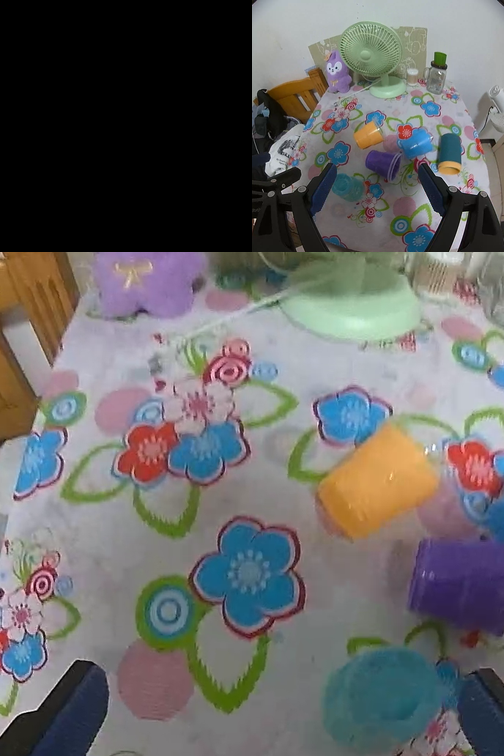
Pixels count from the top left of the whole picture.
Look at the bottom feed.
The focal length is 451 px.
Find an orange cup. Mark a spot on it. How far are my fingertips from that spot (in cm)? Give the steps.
Where the fingertips would meet: at (279, 656), depth ≈ 13.1 cm
Orange cup: at (375, 487), depth ≈ 31.6 cm
Forward = object depth - fingertip depth = 31.6 - 13.1 = 18.5 cm
Right of the fingertips ≈ 6.8 cm
Down from the fingertips ≈ -7.2 cm
Distance = √(forward² + right² + down²) = √(18.5² + 6.8² + (-7.2)²) = 21.0 cm
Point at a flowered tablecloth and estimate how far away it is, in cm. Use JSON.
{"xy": [203, 615], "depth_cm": 32.9}
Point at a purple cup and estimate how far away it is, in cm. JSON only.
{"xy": [466, 586], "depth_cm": 27.9}
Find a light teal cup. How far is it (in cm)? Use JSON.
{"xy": [382, 707], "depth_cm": 22.5}
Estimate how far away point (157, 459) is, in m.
0.393
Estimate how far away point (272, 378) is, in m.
0.440
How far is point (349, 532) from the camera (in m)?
0.342
